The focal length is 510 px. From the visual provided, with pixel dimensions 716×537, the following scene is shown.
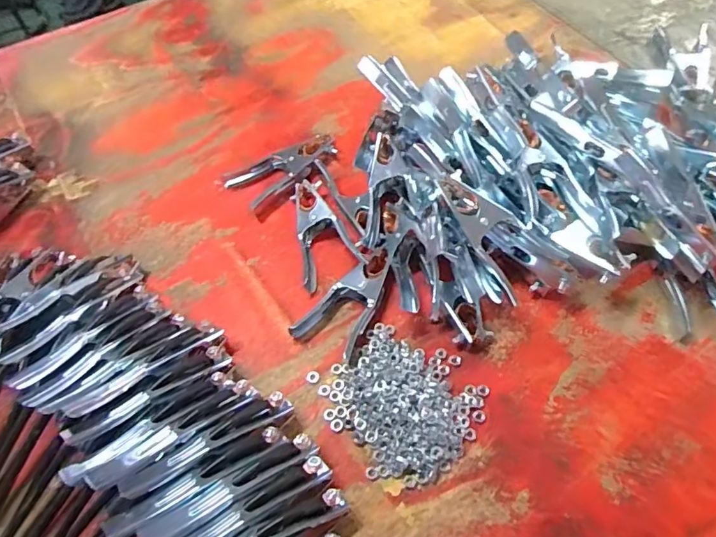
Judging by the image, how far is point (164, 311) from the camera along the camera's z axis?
1.895ft

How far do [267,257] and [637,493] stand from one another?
49.1 cm

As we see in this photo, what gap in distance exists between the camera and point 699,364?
0.56 metres

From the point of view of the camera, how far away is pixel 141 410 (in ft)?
1.59

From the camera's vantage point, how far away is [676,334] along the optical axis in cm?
57.7

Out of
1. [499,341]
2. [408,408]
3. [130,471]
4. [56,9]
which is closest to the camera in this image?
[130,471]

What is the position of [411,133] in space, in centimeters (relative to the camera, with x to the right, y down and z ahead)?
(7.0, -17.8, 67.1)

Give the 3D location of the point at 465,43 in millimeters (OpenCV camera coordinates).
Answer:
(194, -401, 914)

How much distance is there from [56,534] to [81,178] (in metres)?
0.49

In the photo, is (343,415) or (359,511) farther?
(343,415)

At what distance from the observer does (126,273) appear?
0.61 m

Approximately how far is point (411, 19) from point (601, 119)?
0.46 metres

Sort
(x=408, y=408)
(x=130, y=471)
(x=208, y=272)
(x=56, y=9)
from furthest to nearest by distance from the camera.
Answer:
(x=56, y=9) → (x=208, y=272) → (x=408, y=408) → (x=130, y=471)

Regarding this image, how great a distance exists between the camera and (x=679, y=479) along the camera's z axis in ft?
1.60

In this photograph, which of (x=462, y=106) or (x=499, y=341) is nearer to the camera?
(x=499, y=341)

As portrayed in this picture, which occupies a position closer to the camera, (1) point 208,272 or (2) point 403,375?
(2) point 403,375

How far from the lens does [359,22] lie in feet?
3.13

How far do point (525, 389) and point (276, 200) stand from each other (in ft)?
1.32

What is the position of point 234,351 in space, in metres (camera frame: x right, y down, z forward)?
(-0.141, 0.095, 0.580)

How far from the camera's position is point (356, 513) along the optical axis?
18.96 inches

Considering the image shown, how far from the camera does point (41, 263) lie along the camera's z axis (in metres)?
0.62

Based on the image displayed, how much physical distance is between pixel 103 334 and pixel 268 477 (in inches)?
9.30

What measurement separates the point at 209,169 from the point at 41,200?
0.23m
